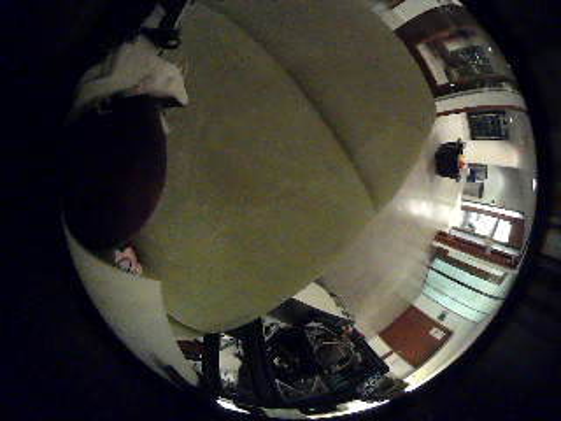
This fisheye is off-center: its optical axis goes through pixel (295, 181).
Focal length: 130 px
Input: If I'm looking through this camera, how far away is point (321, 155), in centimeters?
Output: ~17.9 cm
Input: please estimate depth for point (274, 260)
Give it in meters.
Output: ~0.171 m
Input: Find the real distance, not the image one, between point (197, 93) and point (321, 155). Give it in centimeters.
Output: ~18.9 cm
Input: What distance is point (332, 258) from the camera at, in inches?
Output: ~8.1 in
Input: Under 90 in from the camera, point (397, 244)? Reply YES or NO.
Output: YES
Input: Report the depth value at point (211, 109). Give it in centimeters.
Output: ~13.1 cm
